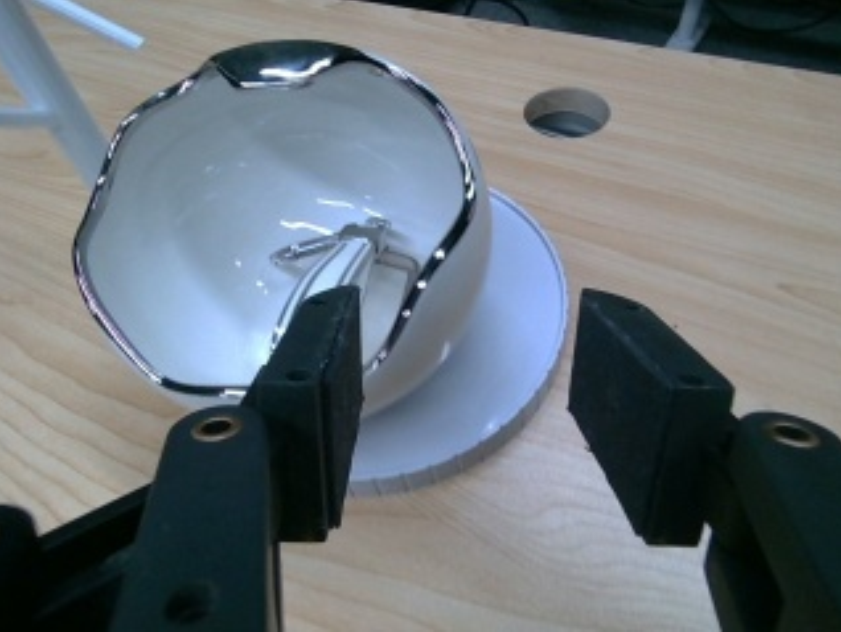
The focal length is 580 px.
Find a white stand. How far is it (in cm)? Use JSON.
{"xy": [54, 109], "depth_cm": 24.0}
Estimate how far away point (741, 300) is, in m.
0.248
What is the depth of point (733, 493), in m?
0.070
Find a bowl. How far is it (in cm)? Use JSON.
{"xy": [289, 189], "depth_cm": 24.2}
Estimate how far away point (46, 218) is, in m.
0.335
